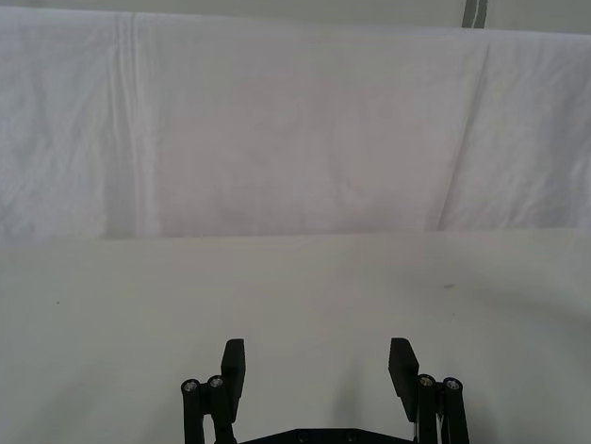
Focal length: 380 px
Query: Is pixel <394, 243> set back farther from the camera than pixel <535, 298>? Reply YES or NO.
Result: YES
Query: In three-dimensional space, how far apart are pixel <542, 205> and pixel <243, 309> in m?
Result: 0.580
Query: Tell me whether pixel <542, 205> is closer to the camera than pixel <235, 260>. Reply YES or NO.
Result: NO
Query: camera to pixel <243, 309> distance pls
(Unit: m)
Result: 0.413
Query: Tell me the distance from the viewpoint to pixel <402, 11>. (Unit: m)
Result: 0.582
Query: What's the distance from my viewpoint to pixel <206, 89> in m?
Result: 0.514
Query: Now find how far pixel <394, 243> is from pixel <402, 11>. (Unit: m)
Result: 0.364
